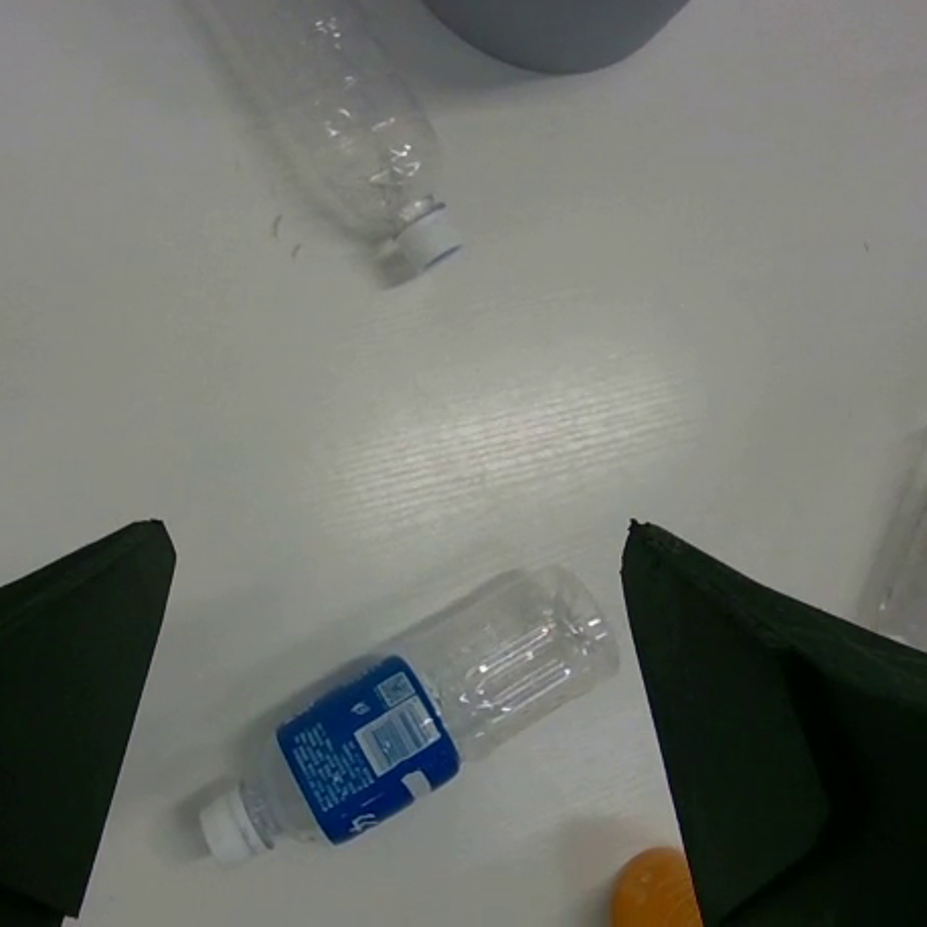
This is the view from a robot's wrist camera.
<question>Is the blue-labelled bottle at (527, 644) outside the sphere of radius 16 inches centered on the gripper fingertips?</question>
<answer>No</answer>
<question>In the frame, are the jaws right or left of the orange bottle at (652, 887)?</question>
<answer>left</answer>
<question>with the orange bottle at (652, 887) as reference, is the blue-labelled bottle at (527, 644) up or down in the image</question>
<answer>up</answer>
